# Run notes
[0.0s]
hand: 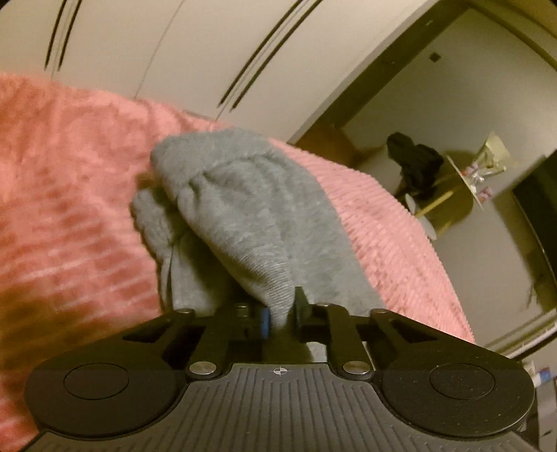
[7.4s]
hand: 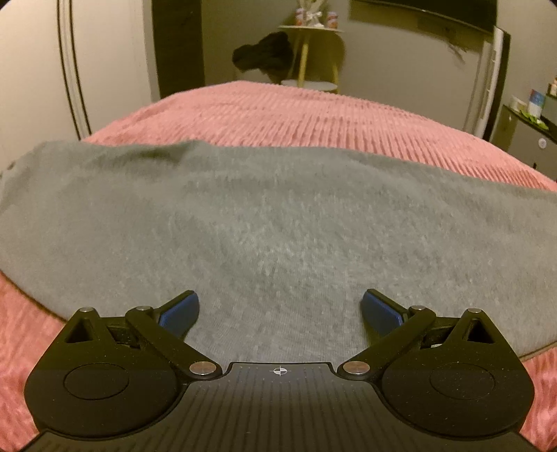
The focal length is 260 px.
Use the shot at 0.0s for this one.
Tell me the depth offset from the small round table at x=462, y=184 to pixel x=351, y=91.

Seen from the camera, pixel x=351, y=91 lies further off than the small round table at x=462, y=184 by about 958 mm.

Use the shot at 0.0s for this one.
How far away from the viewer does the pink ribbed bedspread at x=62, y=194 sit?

From where the picture was taken, the pink ribbed bedspread at x=62, y=194 is about 163 mm away.

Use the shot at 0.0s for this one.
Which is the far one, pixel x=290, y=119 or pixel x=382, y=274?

Ranking pixel x=290, y=119 and pixel x=382, y=274 by depth, the farther comes out as pixel x=290, y=119.

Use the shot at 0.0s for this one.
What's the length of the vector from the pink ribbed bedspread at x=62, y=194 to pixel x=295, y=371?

The actual distance between the pink ribbed bedspread at x=62, y=194 and pixel x=295, y=371 is close to 226 mm.

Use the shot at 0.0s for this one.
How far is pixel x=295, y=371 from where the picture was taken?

The range from the camera to pixel x=295, y=371 is 61 mm.

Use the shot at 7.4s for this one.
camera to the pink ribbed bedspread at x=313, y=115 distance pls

The distance from the camera to the pink ribbed bedspread at x=313, y=115 comes out to 426 mm.

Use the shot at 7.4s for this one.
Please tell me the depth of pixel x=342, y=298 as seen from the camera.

From the lens, pixel x=342, y=298 is about 154 mm away.

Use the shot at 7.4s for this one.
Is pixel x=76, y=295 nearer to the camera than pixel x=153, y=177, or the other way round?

When pixel x=153, y=177 and pixel x=76, y=295 are compared by distance to the camera, the closer is pixel x=76, y=295.

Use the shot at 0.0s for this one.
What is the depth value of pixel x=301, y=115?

Pixel x=301, y=115 sits 1284 mm from the camera.

